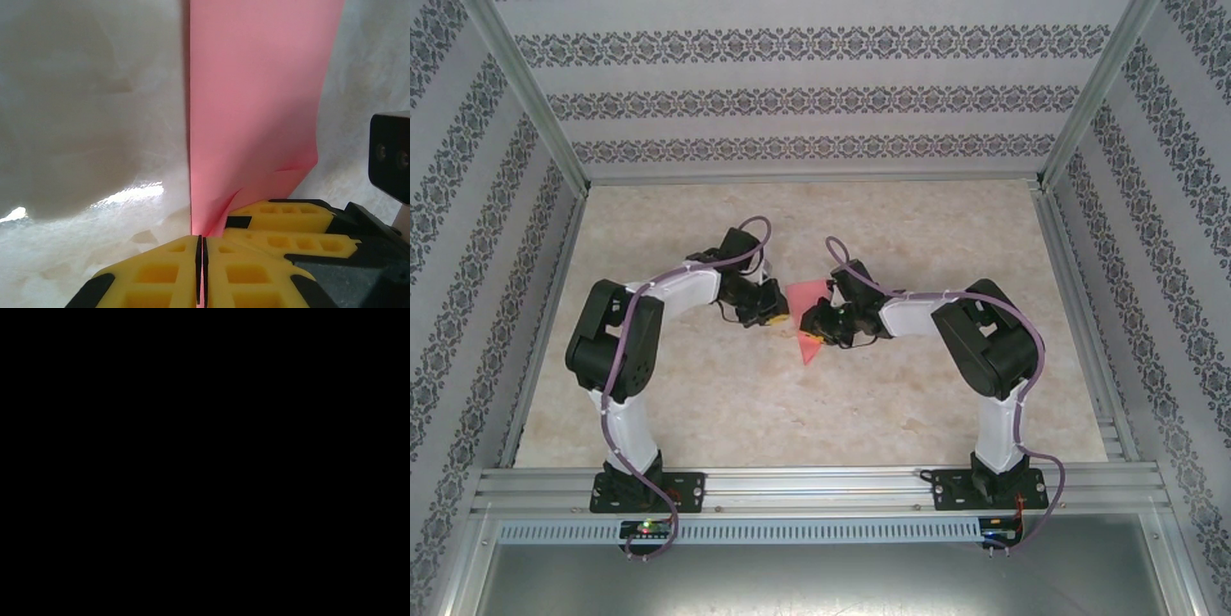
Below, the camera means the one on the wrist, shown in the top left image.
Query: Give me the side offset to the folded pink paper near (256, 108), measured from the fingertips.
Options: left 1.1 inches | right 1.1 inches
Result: right 1.1 inches
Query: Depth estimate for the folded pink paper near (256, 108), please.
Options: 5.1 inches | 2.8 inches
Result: 5.1 inches
